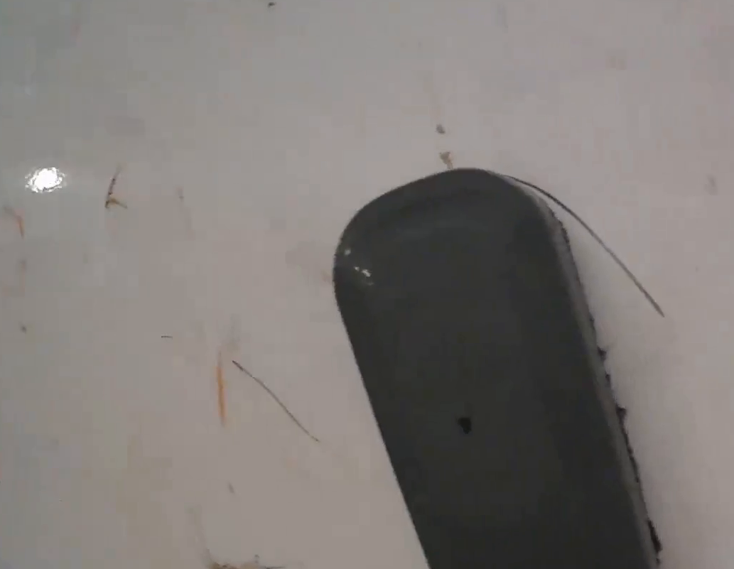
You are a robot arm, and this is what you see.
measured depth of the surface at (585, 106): 7in
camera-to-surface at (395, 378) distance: 7in
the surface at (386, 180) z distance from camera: 8in
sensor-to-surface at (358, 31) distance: 8in
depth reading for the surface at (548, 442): 6in
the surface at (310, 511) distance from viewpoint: 9in
